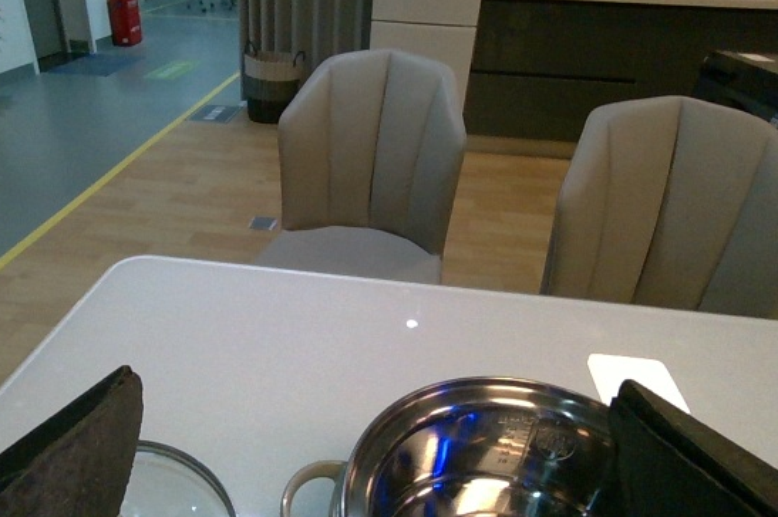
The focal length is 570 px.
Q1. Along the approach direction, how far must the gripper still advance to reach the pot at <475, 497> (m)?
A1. ~0.204 m

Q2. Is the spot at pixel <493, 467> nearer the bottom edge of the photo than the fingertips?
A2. Yes

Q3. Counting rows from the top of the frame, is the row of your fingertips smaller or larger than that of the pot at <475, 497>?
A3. Smaller

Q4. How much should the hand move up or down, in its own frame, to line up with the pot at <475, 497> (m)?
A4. Down: 0.289 m

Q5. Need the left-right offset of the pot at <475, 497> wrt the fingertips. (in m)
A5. Right: 0.107 m

